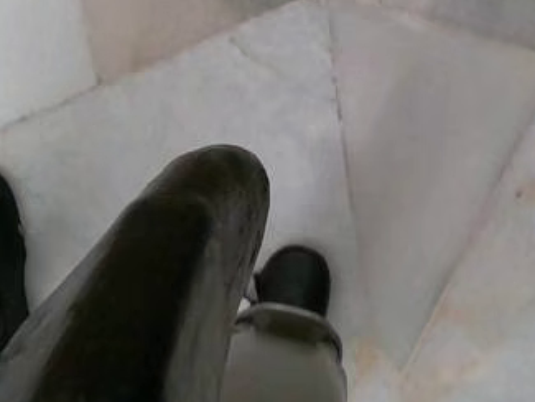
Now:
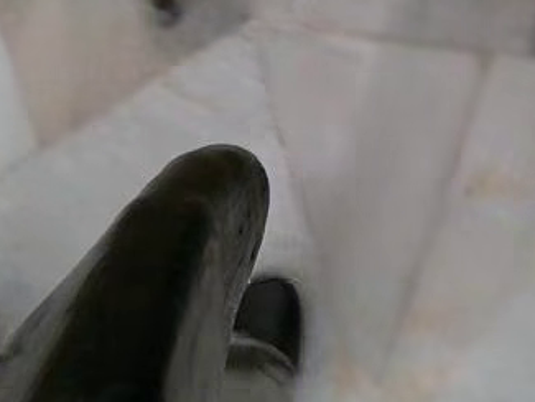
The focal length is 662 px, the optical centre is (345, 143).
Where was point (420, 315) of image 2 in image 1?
[450, 309]
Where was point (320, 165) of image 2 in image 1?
[373, 144]
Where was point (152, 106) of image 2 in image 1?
[213, 60]
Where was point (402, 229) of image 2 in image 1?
[445, 221]
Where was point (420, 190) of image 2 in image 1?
[470, 184]
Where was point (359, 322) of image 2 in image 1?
[389, 306]
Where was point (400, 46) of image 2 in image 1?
[472, 36]
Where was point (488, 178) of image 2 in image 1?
out of view
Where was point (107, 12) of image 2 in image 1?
out of view
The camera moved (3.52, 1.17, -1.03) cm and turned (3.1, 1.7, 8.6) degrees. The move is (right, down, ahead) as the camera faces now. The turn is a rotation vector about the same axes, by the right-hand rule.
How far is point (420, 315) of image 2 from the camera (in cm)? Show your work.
Match in image 1: (450, 309)
Lens distortion: small
Corrected for the turn = (450, 309) rotated by (-3.1, -1.7, -8.6) degrees = (458, 330)
Disparity in x = 458 − 420 = 38 px
Pixels from centre = 458 − 345 = 113 px
Depth = (focal length × move right − pixels from centre × move ahead) / disparity = (662 × 3.52 − 113 × (-1.03)) / 38 = (2330.24 − (-116.39)) / 38 = 2446.63 / 38 = 64.4 cm
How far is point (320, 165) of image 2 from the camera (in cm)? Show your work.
Match in image 1: (373, 144)
Lens distortion: small
Corrected for the turn = (373, 144) rotated by (-3.1, -1.7, -8.6) degrees = (356, 177)
Disparity in x = 356 − 320 = 36 px
Pixels from centre = 356 − 345 = 11 px
Depth = (focal length × move right − pixels from centre × move ahead) / disparity = (662 × 3.52 − 11 × (-1.03)) / 36 = (2330.24 − (-11.33)) / 36 = 2341.57 / 36 = 65.0 cm
